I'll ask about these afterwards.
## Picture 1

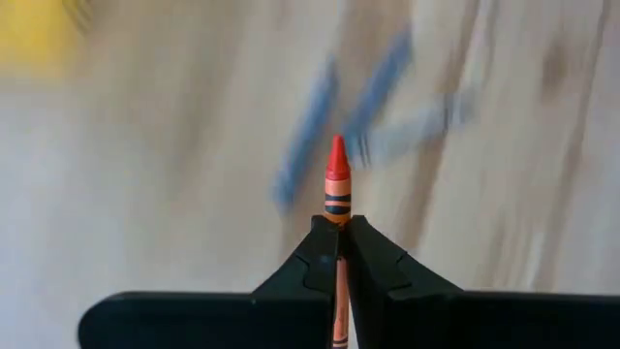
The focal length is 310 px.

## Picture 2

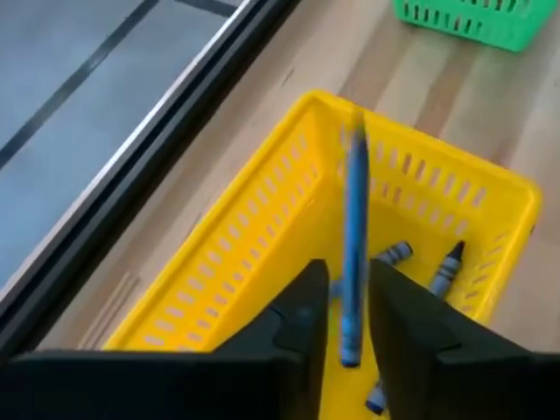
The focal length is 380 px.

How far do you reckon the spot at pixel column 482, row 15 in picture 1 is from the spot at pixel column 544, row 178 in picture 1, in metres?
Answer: About 0.118 meters.
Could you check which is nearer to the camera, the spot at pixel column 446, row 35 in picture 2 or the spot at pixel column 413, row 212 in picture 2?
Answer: The spot at pixel column 413, row 212 in picture 2, I think.
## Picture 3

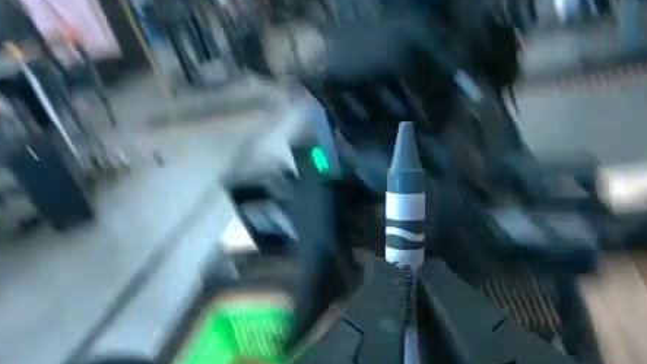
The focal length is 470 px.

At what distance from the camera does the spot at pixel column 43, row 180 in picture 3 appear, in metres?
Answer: The depth is 3.220 meters.
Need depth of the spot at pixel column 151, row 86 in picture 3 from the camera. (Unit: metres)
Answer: Somewhere near 5.944 meters.
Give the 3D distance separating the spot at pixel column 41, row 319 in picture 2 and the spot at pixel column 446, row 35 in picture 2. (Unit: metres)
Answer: Approximately 0.306 meters.
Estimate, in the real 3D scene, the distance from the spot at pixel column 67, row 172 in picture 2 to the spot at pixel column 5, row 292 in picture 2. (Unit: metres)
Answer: Around 1.394 meters, point to point.
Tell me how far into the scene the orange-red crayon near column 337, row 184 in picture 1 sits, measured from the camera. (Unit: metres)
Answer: 0.095 meters, roughly.
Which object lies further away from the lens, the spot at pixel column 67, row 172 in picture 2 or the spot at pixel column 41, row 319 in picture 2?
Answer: The more distant is the spot at pixel column 67, row 172 in picture 2.
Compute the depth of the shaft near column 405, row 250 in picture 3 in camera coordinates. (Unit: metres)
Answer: Looks like 0.097 meters.
